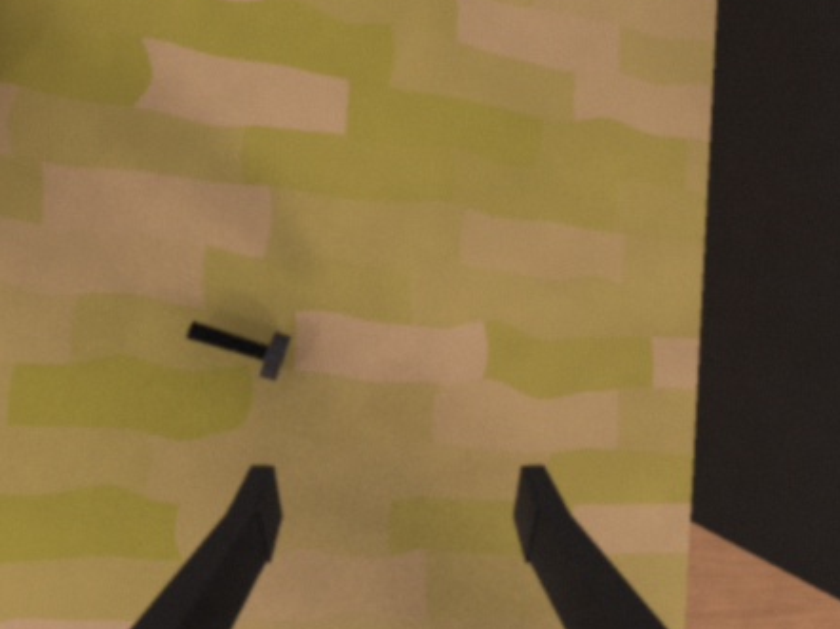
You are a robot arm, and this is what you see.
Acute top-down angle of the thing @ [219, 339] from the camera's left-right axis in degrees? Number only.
18

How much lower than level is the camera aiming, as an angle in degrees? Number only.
76

